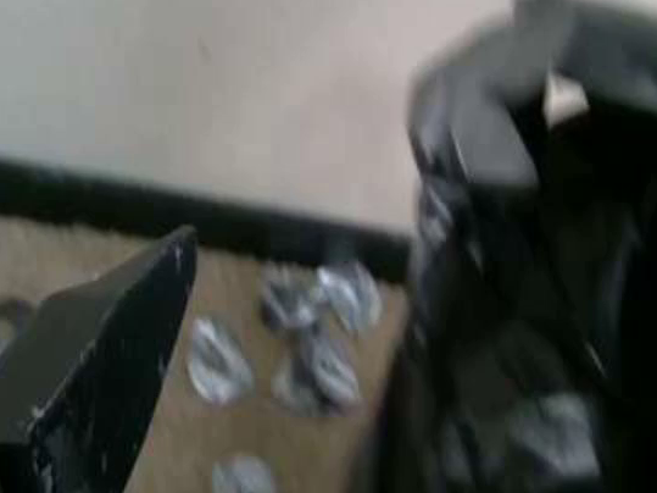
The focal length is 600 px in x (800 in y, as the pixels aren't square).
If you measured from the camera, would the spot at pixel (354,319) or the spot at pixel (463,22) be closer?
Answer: the spot at pixel (463,22)
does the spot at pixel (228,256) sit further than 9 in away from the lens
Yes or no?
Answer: yes
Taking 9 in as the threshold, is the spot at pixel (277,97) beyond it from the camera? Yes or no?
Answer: yes
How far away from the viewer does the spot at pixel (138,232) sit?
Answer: 21.3 in
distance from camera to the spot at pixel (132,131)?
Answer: 19.2 in
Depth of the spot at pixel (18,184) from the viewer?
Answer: 20.6 in
